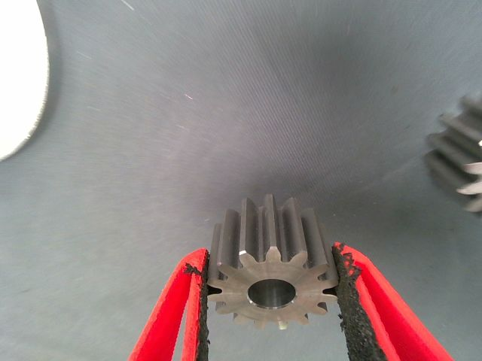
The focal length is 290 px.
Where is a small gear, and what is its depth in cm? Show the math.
Position in the image: (270, 274)
Edges: (211, 255), (334, 267)
Size in pixels = sqrt((334 - 211)^2 + (267 - 255)^2) = 124 px
Physical size ≈ 3.7 cm
Distance = focal length * physical size / size in pixels = 290 * 3.7 / 124 = 8.7 cm
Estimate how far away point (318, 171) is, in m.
0.138
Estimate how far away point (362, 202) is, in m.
0.151
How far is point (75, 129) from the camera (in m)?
0.129
